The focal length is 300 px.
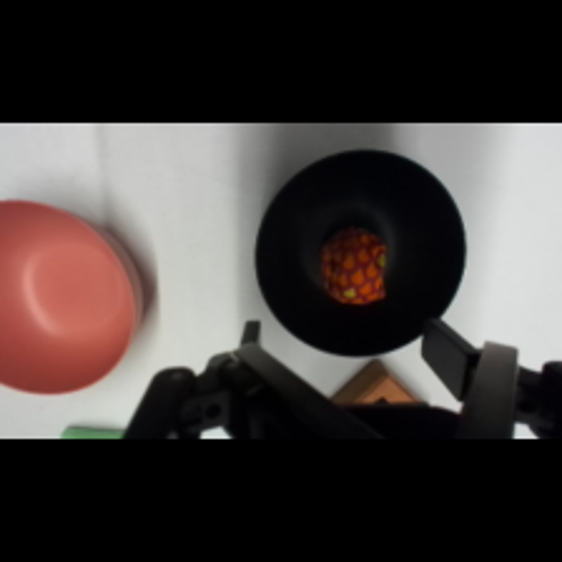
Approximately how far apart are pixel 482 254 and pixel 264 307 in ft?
0.779

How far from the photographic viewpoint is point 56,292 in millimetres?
320

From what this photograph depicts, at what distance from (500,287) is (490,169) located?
12.4 cm

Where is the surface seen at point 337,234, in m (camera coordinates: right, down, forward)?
(0.055, -0.050, 0.300)

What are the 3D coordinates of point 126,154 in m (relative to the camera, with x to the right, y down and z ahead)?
(-0.153, -0.129, 0.299)

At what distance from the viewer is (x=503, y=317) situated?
33.3cm

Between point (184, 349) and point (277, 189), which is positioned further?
point (184, 349)

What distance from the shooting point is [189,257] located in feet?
1.044

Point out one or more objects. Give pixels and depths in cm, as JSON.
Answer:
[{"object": "black bowl", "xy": [292, 219], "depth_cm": 29.6}, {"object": "red ball", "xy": [355, 264], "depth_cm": 28.1}, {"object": "pink-red bowl", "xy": [56, 307], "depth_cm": 32.3}]

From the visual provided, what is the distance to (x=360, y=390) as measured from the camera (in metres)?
0.320

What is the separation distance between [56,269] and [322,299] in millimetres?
279

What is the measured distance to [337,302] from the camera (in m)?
0.324

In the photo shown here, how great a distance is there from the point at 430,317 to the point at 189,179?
10.44 inches

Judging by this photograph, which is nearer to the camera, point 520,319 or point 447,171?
point 447,171

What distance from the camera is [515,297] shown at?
328 mm

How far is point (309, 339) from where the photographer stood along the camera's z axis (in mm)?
270

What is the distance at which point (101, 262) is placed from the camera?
12.42 inches

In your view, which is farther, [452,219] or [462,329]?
[462,329]
